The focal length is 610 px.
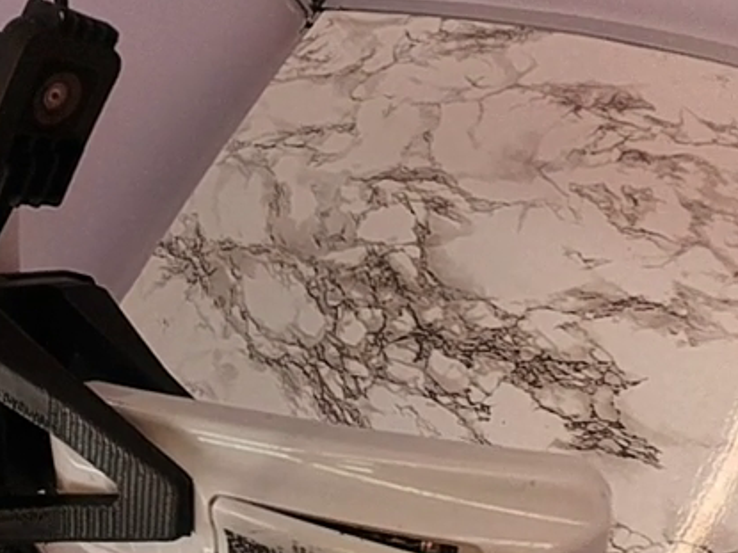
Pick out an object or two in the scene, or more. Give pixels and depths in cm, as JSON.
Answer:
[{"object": "remote control", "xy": [390, 463], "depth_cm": 10.9}, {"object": "batteries", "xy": [390, 543], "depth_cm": 10.6}]

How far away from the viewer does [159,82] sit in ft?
2.208

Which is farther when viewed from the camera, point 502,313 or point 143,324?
point 143,324

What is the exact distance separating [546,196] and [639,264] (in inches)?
3.68

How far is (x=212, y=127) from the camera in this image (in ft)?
2.450

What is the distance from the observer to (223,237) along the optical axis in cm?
61.5

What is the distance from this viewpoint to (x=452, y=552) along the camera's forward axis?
0.102 meters

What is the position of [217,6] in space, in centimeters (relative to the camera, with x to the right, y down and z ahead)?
(-18.1, -33.9, 69.9)

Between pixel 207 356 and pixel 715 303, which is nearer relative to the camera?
pixel 715 303

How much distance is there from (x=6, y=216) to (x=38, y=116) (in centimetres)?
3.4

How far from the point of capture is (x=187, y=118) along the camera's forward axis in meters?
0.717

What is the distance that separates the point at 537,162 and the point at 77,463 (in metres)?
0.431

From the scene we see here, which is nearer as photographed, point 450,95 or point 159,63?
point 450,95

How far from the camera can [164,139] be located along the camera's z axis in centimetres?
70.3

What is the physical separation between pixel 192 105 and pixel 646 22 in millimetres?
522

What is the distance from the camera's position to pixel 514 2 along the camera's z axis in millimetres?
582

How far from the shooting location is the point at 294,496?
0.111 m

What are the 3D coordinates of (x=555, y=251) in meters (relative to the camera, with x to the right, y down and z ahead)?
(0.138, -0.019, 0.440)
